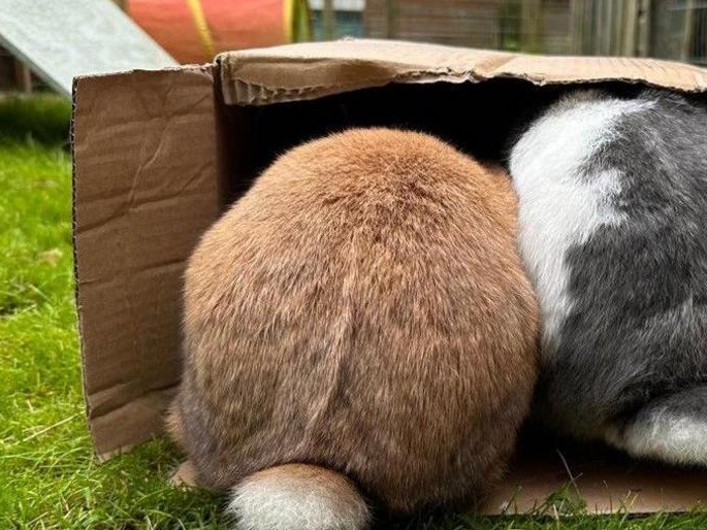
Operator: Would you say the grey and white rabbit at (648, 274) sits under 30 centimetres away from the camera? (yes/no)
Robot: No
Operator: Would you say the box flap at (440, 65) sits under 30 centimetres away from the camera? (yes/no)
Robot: No
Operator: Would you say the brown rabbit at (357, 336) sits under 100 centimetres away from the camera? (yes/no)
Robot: Yes
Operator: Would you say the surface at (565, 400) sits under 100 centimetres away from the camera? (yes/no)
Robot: Yes
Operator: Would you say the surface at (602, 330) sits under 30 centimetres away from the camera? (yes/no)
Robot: No
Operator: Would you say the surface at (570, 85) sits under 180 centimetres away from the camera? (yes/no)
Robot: Yes
